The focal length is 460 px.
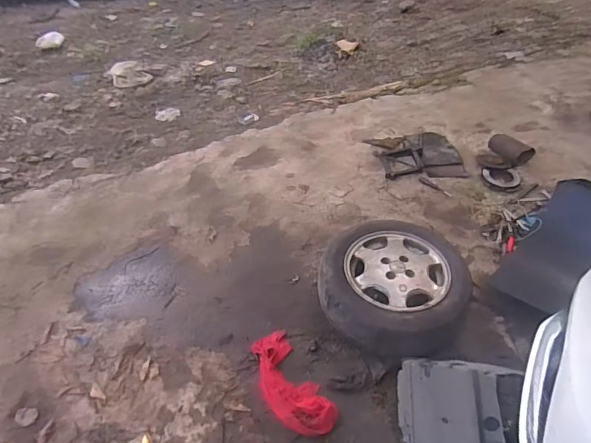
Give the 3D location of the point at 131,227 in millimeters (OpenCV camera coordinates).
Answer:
(-694, 25, 2006)

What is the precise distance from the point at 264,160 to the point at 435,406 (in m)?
1.49

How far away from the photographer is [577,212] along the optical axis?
6.463 ft

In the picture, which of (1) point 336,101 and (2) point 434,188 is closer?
(2) point 434,188

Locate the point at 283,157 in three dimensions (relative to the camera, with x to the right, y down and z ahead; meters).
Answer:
(-0.061, -0.333, 2.413)

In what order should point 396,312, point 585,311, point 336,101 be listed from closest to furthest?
point 585,311
point 396,312
point 336,101

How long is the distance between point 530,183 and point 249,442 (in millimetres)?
1776

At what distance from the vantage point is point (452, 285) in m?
1.58

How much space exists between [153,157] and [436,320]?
165.0 centimetres

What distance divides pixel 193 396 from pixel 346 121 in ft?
5.72

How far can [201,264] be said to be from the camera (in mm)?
1877

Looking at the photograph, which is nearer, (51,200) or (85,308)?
(85,308)

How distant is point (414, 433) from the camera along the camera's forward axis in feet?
4.31

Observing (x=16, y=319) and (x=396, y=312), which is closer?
(x=396, y=312)

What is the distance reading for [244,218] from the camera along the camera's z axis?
2.06 meters

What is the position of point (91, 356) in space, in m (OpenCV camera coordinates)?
(-0.671, 0.445, 1.571)

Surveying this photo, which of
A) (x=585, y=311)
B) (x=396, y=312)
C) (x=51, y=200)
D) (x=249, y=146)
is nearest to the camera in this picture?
(x=585, y=311)

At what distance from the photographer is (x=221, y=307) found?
5.673ft

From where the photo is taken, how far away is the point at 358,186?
7.313ft

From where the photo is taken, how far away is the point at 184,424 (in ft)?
4.63

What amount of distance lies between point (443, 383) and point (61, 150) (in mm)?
2240

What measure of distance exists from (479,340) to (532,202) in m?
0.88

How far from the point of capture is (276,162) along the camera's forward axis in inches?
93.77
